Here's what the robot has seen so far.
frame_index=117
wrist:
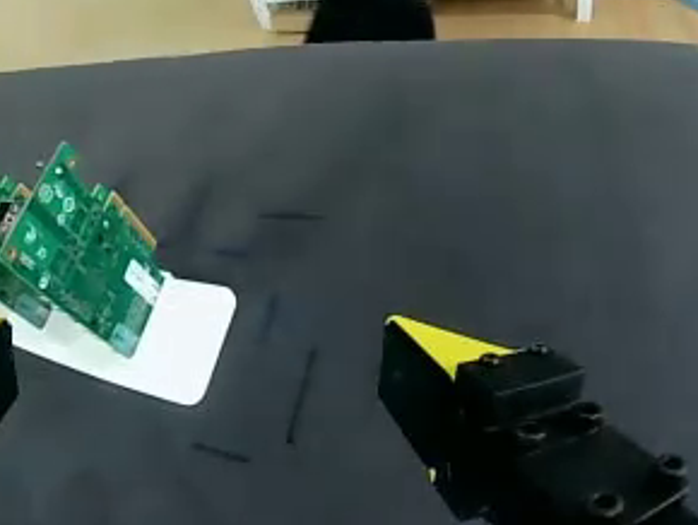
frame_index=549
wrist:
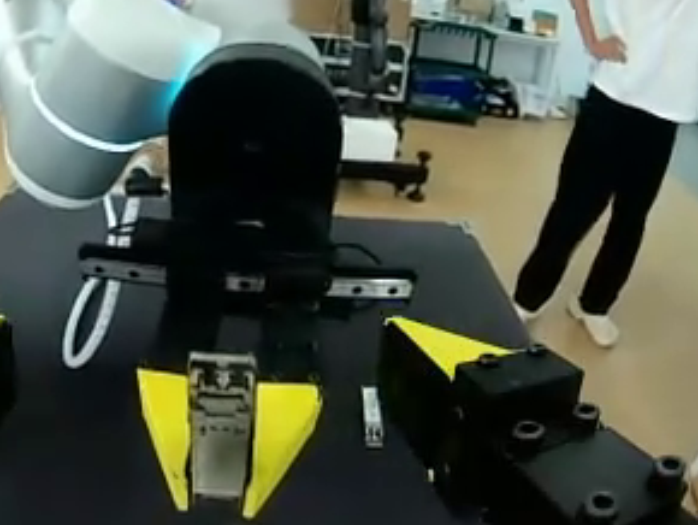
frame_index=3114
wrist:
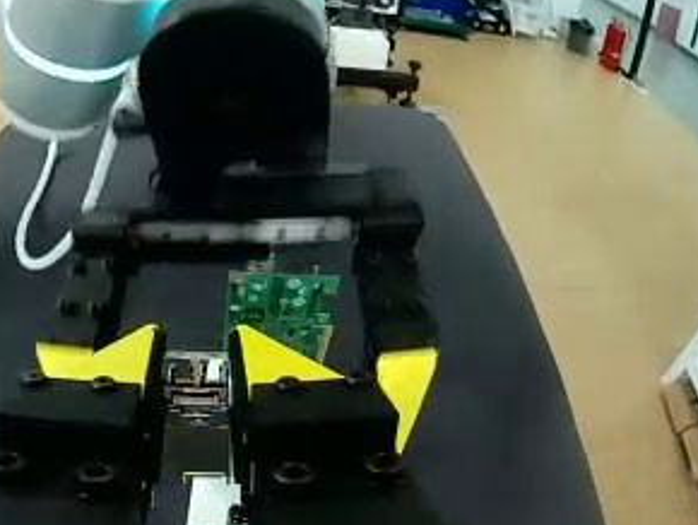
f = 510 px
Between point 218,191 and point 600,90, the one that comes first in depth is point 218,191.
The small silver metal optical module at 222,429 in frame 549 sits 5 in from the camera.
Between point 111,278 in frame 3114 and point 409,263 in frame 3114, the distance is 4 in.
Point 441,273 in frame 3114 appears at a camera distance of 21 in.
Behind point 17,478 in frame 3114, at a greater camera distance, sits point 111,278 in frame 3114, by 4 in.
